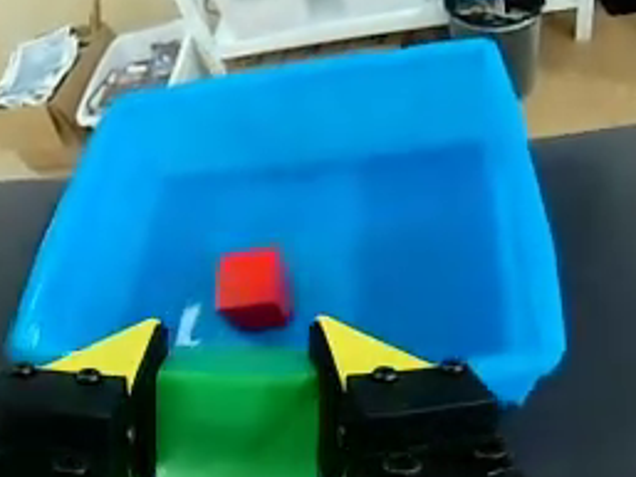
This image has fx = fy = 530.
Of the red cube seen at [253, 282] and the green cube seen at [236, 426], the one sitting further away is the red cube.
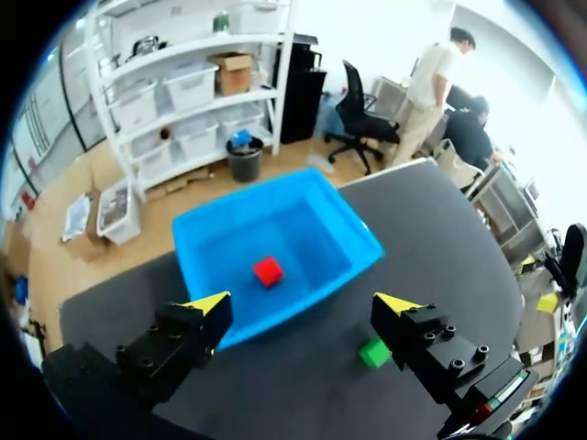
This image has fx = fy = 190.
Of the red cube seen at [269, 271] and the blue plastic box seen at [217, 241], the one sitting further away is the blue plastic box.
